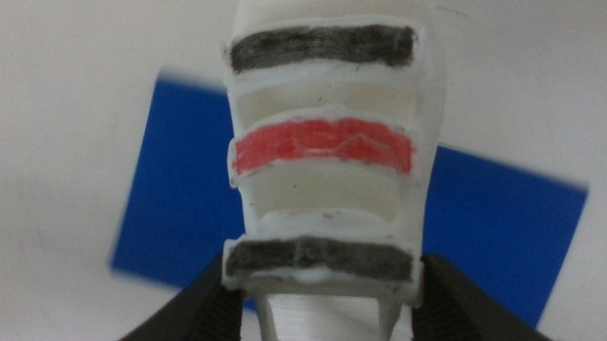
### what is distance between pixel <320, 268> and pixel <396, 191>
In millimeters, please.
About 26 millimeters apart.

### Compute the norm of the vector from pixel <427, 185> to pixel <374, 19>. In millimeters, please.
~103 millimeters

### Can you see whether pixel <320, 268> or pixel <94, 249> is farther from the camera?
It would be pixel <94, 249>.

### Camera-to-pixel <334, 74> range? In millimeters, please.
96 millimeters or so.

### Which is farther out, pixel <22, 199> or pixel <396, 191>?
Pixel <22, 199>, I'd say.

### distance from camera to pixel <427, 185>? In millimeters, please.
I'd say 183 millimeters.

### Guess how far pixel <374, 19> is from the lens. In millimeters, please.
It's roughly 94 millimeters from the lens.

